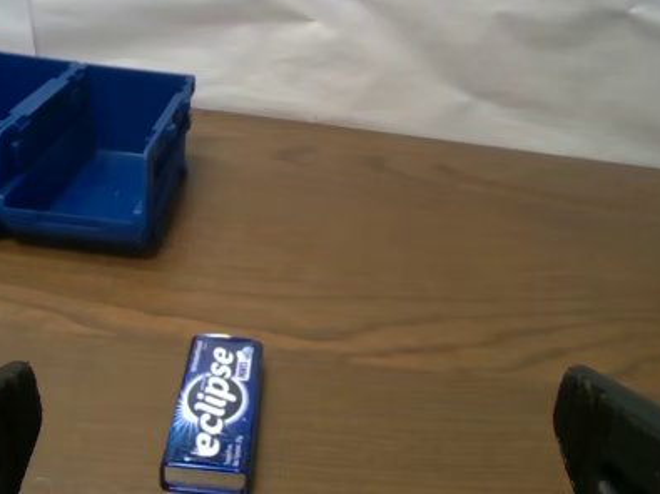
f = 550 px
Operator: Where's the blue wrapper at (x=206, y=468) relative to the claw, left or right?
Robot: left
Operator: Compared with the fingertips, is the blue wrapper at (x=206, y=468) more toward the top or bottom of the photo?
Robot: bottom
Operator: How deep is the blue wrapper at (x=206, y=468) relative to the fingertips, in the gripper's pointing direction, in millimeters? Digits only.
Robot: 74
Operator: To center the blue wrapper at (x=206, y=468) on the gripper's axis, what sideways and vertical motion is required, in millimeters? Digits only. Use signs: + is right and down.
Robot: [-41, 135]
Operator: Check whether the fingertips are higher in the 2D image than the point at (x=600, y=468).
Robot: yes
